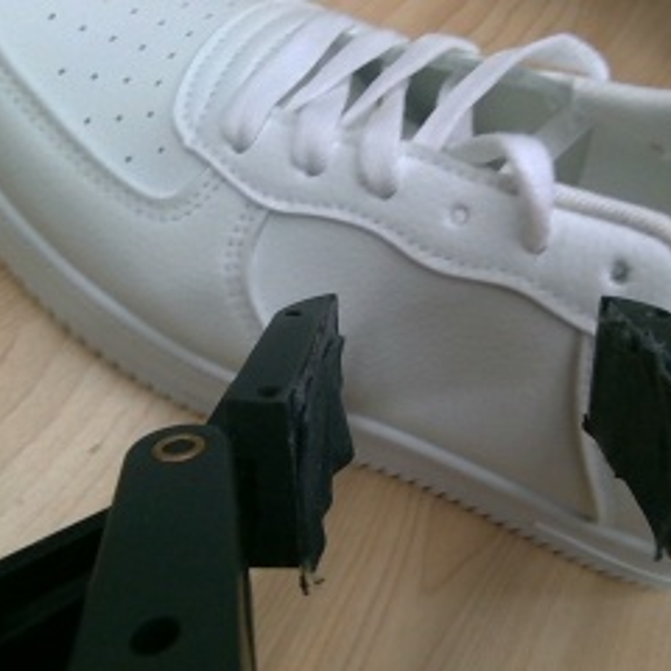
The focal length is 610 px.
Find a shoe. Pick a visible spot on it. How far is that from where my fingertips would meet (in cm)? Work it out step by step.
Where the fingertips would meet: pixel (463, 370), depth ≈ 11.2 cm
Shoe: pixel (222, 157), depth ≈ 12.8 cm
Ahead = object depth − fingertip depth = 12.8 − 11.2 = 1.6 cm
Right of the fingertips ≈ -5.0 cm
Down from the fingertips ≈ -4.4 cm
Straight-line distance = √(ahead² + right² + down²) = √(1.6² + (-5.0)² + (-4.4)²) = 6.8 cm
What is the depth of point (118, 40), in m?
0.135
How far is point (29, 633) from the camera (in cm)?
6.1
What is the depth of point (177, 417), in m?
0.164
